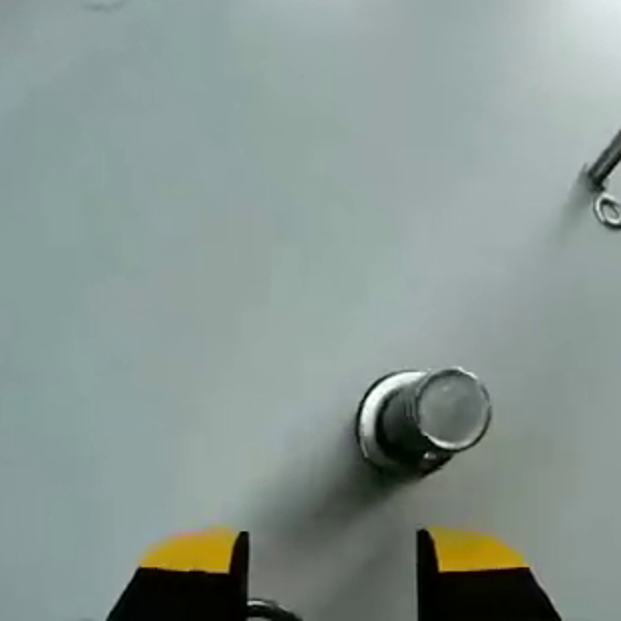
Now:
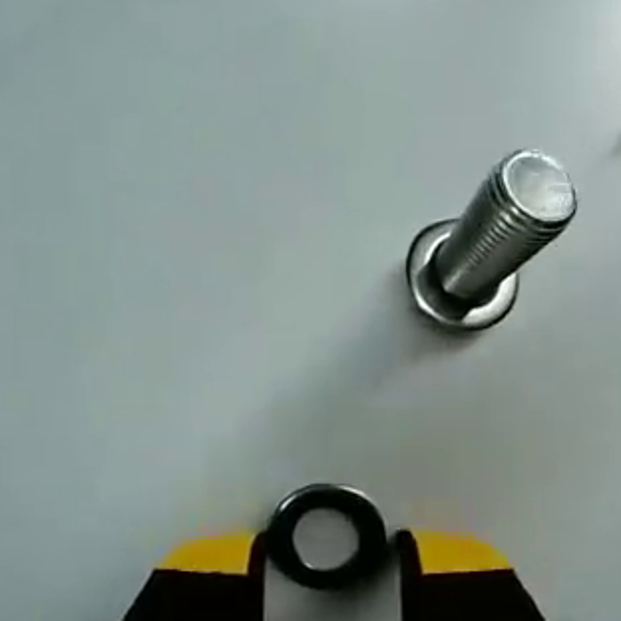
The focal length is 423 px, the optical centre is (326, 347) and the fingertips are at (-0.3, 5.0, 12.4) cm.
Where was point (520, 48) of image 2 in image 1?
[452, 127]
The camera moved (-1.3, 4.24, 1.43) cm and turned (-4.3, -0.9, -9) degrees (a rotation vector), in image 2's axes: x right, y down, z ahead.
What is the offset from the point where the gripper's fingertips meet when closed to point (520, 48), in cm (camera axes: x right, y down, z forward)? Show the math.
In image 1: (452, 127)
Lens distortion: too large to triangulate
Depth by eye: about 16.0 cm
Right of the camera: about 10.0 cm
Down from the camera: about -15.4 cm
Offset = (right, down, depth) - fingertips = (10.0, -15.4, 16.0) - (-0.3, 5.0, 12.4) = (10.3, -20.4, 3.6) cm
Would closing now pinch that exact spot? no
